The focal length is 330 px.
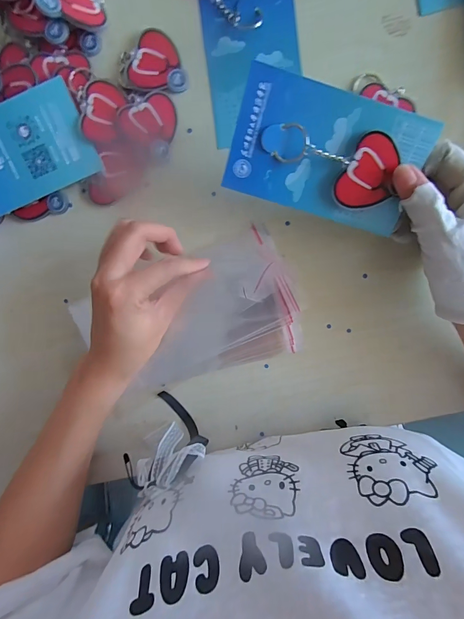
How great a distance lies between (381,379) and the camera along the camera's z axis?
0.309 metres

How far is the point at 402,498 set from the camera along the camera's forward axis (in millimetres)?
184

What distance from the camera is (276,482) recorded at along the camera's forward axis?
218 millimetres

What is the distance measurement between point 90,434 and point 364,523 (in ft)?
0.695

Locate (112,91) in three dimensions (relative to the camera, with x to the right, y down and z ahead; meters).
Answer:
(-0.102, -0.185, 0.279)

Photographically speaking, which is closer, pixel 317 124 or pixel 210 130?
pixel 317 124

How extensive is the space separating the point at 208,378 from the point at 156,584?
6.52 inches

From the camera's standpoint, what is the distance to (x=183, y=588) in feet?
0.571

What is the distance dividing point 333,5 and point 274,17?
5.0cm

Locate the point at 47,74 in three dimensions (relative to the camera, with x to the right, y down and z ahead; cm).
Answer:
(-15.6, -19.9, 27.8)

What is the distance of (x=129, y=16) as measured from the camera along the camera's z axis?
282 millimetres

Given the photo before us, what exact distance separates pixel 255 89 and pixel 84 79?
0.522ft

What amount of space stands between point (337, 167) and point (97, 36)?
23.8cm

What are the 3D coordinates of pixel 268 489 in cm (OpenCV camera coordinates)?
(2.4, 11.8, 21.4)

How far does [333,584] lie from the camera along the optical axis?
15.3 centimetres

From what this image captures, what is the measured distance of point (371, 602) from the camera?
5.75 inches

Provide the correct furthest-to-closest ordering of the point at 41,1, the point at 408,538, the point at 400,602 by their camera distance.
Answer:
the point at 41,1 > the point at 408,538 > the point at 400,602

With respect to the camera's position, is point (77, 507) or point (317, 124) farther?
point (77, 507)

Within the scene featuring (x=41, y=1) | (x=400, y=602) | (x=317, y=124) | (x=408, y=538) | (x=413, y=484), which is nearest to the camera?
(x=400, y=602)

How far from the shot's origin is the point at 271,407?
31.6 cm

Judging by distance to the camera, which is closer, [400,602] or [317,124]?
[400,602]

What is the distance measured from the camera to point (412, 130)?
222 mm

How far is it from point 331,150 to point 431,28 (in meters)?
0.162
